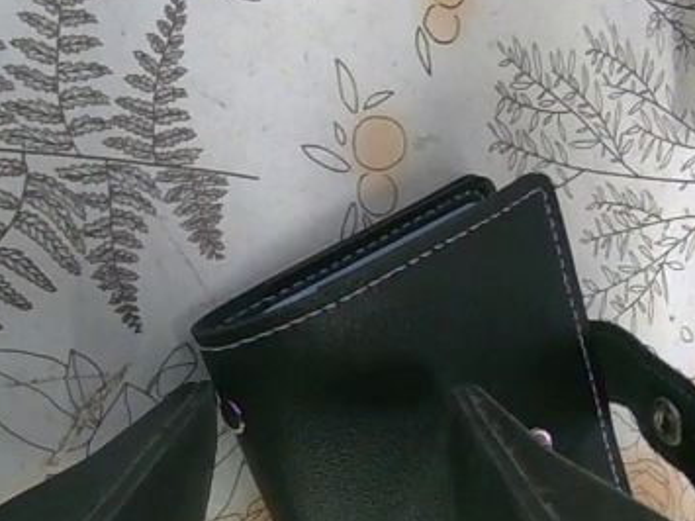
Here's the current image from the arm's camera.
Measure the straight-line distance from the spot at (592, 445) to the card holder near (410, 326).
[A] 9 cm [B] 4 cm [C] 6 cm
C
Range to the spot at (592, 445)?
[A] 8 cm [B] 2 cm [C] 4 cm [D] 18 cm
D
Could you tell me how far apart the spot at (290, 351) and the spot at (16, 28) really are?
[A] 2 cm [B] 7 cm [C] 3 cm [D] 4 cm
B
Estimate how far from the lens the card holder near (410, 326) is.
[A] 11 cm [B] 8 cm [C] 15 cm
C
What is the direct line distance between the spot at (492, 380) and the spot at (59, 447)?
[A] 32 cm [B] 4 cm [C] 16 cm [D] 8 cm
D
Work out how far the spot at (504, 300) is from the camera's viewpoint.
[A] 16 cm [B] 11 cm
A
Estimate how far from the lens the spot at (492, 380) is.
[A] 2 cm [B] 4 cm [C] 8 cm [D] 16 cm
D
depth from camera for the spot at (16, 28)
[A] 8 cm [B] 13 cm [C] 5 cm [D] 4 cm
B
